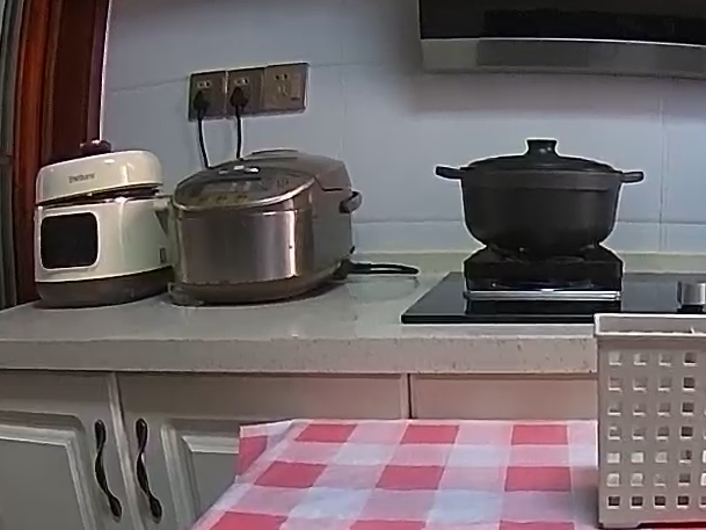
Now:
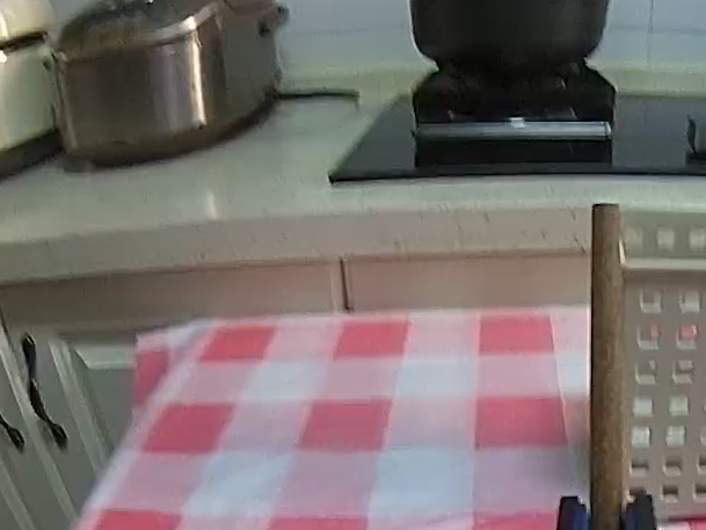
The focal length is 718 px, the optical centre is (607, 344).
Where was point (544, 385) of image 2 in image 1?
[559, 461]
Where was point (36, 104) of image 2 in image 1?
[148, 245]
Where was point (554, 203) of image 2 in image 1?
[570, 337]
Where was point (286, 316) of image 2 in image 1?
[364, 419]
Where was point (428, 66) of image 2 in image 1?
[476, 246]
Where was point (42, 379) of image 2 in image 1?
[149, 458]
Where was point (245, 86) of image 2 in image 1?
[327, 253]
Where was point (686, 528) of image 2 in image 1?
[651, 529]
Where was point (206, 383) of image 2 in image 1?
[303, 452]
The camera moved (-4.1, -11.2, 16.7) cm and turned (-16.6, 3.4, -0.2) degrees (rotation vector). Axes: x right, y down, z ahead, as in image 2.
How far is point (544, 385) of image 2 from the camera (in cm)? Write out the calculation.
Match in image 1: (559, 461)
Lens distortion: small
Corrected for the turn = (559, 461) rotated by (16.6, -3.4, 0.2) degrees = (516, 251)
Parallax in y = 251 - 385 = -134 px
Pixels from centre = 251 - 344 = -93 px
Depth = (focal length * move down - pixels from centre * move ahead) / parallax = (718 * (-11.2) - (-93) * 16.7) / (-134) = (-8041.6 - (-1553.1)) / (-134) = -6488.5 / (-134) = 48.4 cm
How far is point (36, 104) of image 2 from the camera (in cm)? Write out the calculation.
Match in image 1: (148, 245)
Lens distortion: too large to triangulate
Depth by eye ≈ 66.4 cm
